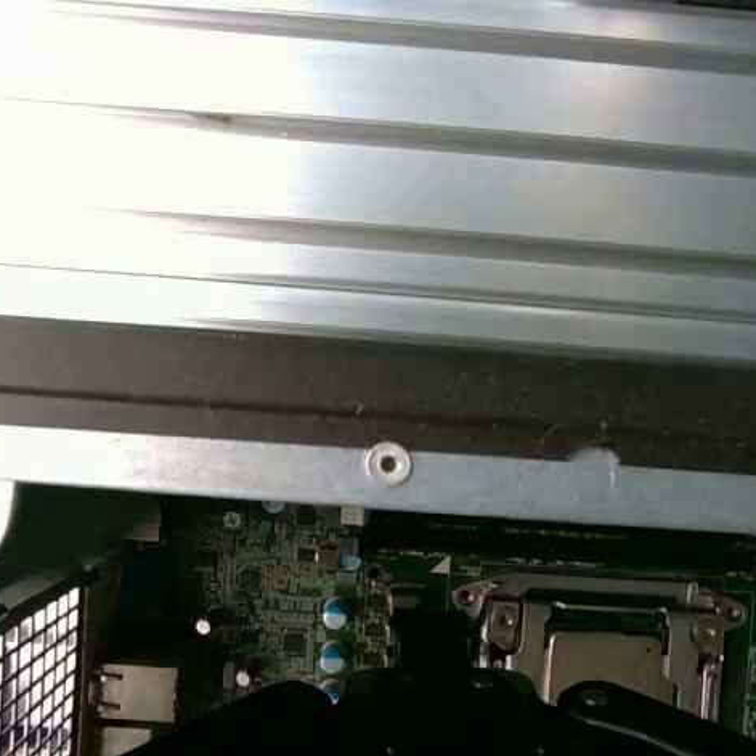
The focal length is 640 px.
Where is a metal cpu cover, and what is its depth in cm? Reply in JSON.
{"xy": [649, 638], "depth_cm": 21.2}
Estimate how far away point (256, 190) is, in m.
0.242
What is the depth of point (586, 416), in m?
0.070
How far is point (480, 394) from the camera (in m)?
0.069
